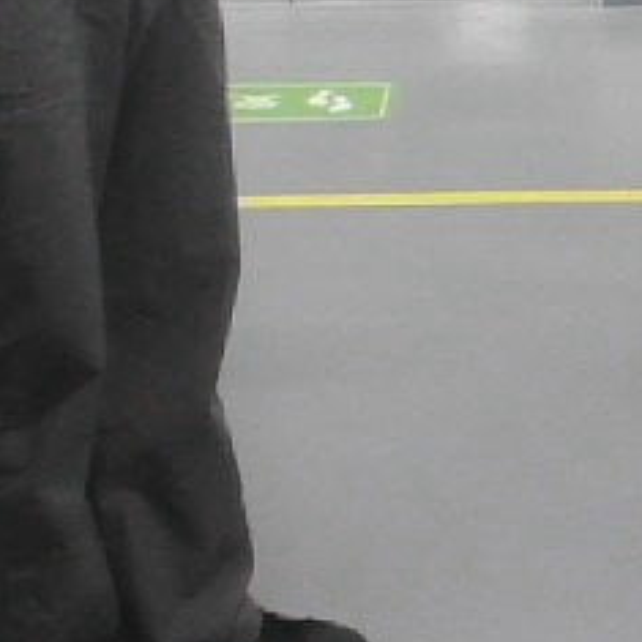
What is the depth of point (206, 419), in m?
1.240
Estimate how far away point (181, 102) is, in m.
1.136
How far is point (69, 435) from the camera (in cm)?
109.9
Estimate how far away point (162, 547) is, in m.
1.281
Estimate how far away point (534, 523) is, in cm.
163.3
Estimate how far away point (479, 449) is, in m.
1.828
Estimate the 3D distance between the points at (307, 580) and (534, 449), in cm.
38.4
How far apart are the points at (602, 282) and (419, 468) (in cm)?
56.0
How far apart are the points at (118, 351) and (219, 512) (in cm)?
28.7
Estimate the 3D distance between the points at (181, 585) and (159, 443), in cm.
16.1
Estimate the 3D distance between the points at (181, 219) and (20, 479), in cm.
25.4
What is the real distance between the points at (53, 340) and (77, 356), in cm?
2.6
